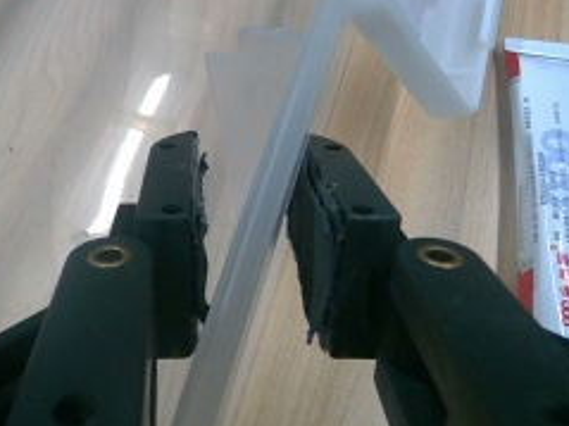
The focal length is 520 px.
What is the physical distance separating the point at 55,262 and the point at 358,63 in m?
0.140

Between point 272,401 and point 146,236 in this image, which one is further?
point 272,401

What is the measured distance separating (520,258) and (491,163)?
0.122 ft

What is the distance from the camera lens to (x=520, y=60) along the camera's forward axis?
0.202m

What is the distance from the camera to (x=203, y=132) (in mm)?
198

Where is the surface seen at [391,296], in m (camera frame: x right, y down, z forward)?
(0.016, 0.013, 0.083)

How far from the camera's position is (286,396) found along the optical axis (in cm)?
16.0

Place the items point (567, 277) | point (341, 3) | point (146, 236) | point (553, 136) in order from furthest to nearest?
1. point (553, 136)
2. point (567, 277)
3. point (341, 3)
4. point (146, 236)

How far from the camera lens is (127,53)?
0.213 m

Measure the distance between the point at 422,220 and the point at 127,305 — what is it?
13.7cm

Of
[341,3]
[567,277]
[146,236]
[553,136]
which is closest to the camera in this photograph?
[146,236]

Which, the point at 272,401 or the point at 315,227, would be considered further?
the point at 272,401

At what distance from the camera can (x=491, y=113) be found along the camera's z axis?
0.203 metres

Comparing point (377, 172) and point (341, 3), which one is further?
point (377, 172)

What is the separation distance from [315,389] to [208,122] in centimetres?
10.4

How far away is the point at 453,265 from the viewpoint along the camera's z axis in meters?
0.079

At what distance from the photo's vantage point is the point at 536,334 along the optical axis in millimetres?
66

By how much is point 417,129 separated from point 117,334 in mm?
162

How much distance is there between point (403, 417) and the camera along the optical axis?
0.075 meters

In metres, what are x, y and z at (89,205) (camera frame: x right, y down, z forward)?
(-0.073, -0.003, 0.184)

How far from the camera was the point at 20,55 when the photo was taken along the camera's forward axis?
0.695ft

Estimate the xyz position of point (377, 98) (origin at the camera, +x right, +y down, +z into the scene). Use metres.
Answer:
(0.035, -0.044, 0.205)

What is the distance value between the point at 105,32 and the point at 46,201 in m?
0.084
